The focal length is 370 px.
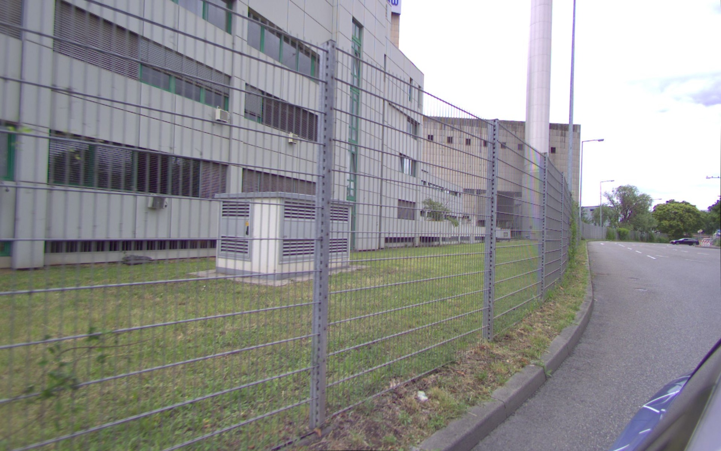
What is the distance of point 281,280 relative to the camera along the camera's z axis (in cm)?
760

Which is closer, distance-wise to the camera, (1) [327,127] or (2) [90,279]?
(1) [327,127]

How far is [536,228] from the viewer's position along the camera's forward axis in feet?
18.9

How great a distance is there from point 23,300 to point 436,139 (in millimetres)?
7004

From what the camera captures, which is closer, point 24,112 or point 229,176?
point 24,112

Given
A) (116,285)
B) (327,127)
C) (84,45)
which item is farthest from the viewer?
(116,285)

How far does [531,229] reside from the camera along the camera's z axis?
5455mm

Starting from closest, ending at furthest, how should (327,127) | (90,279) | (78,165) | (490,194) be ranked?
(327,127)
(490,194)
(90,279)
(78,165)

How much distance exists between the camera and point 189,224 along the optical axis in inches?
615

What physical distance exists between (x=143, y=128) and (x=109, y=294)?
951 cm

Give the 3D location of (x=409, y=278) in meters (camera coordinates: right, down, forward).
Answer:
(1.16, 1.20, 8.11)

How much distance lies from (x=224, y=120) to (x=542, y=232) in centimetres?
574

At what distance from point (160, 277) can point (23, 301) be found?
2.49 meters

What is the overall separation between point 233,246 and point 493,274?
20.5 ft

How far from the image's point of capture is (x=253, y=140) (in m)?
18.6

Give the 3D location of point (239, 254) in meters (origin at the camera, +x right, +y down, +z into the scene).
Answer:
(-2.67, 0.73, 8.53)

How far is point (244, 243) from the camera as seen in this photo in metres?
8.41

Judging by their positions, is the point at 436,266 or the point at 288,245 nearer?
the point at 288,245

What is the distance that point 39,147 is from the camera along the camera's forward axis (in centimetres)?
1120

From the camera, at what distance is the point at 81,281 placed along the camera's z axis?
862 centimetres

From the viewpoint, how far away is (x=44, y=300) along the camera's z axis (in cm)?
599

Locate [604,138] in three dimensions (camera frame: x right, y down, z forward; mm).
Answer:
(27844, -8955, 41773)

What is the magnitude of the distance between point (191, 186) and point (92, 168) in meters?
3.87
